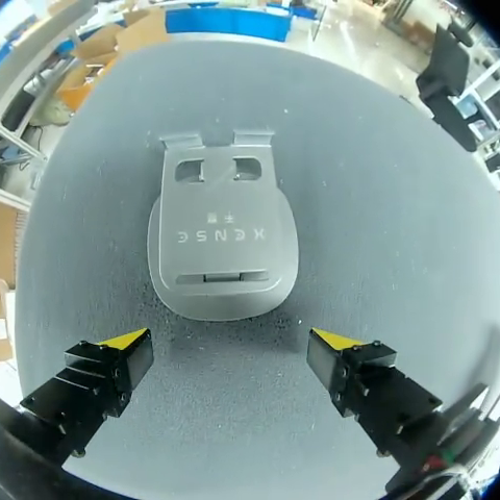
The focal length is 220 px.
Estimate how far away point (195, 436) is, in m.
0.110
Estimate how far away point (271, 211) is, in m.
0.105
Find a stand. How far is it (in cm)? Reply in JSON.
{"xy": [221, 245], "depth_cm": 10.2}
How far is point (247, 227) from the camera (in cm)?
10.3
